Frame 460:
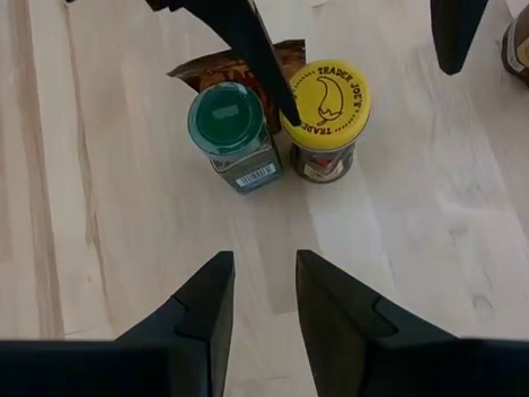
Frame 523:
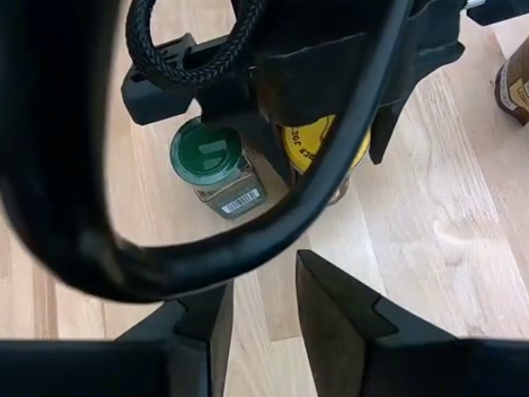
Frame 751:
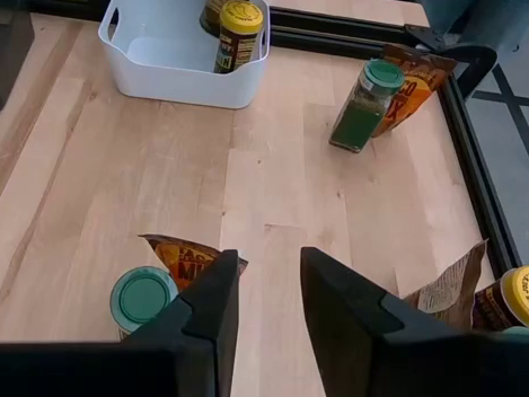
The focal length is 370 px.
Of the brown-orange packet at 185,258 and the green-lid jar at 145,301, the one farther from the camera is the brown-orange packet.
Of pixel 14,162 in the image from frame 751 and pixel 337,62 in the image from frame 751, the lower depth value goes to pixel 14,162 in the image from frame 751.
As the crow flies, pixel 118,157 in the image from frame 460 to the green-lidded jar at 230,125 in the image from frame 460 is 16.9 centimeters.
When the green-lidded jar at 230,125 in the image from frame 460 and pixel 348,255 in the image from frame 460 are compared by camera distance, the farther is pixel 348,255 in the image from frame 460.
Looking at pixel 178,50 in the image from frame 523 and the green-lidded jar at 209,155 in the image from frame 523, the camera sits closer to pixel 178,50 in the image from frame 523.
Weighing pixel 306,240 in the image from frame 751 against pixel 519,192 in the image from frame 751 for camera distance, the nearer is pixel 306,240 in the image from frame 751.
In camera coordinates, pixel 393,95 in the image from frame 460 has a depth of 30.6 centimeters.
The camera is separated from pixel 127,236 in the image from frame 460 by 31.4 centimeters.
